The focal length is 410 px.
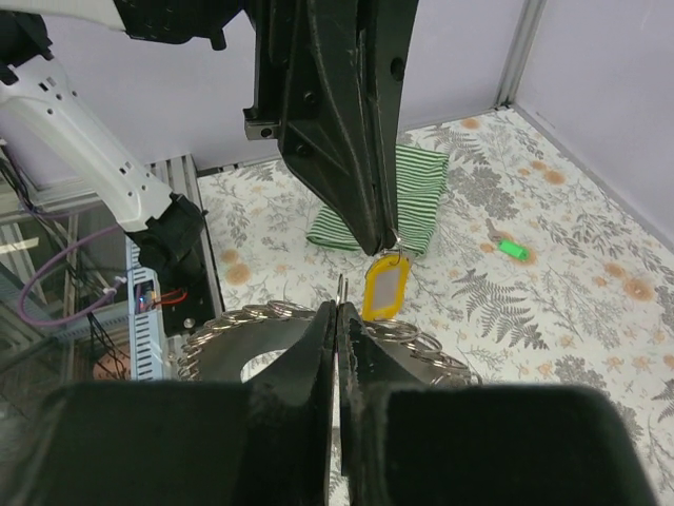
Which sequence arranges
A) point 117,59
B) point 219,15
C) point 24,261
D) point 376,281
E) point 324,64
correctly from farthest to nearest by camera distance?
point 24,261 → point 117,59 → point 219,15 → point 376,281 → point 324,64

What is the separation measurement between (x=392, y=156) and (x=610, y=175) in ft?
2.496

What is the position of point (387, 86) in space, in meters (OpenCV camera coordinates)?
(0.021, -0.076, 0.182)

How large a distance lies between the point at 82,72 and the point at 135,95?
8.0 cm

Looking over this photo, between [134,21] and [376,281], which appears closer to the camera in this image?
[376,281]

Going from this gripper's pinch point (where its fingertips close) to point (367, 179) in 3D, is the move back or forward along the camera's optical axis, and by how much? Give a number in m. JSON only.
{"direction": "forward", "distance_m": 0.032}

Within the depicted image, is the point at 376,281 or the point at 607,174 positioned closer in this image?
the point at 376,281

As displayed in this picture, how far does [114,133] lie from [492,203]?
690mm

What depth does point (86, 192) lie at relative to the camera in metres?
0.751

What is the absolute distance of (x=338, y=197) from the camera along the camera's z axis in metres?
0.205

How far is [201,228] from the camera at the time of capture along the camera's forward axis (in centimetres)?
56.1

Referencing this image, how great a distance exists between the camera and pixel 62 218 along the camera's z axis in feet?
2.471

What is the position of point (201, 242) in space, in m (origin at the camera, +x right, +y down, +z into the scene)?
(-0.226, -0.024, 0.671)

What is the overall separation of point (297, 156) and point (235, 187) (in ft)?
1.887

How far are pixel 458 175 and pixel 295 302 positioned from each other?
0.402m

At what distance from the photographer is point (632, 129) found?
0.703 metres

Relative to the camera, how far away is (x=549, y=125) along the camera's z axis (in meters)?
0.874

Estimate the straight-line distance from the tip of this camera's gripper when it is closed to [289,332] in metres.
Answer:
0.031

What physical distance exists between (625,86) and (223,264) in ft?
2.412

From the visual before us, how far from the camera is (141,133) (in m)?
0.756

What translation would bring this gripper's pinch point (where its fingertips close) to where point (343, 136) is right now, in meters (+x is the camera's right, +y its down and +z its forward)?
(0.002, -0.071, 0.029)

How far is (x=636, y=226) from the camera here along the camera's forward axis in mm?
699

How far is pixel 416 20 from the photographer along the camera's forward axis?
0.767 m

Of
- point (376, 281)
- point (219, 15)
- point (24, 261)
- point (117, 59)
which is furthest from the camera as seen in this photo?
point (24, 261)

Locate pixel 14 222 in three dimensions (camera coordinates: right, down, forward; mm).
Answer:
(-587, -63, 733)

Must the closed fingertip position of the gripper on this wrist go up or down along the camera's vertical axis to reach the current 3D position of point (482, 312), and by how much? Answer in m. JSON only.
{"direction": "down", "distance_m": 0.060}

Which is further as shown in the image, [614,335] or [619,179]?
[619,179]
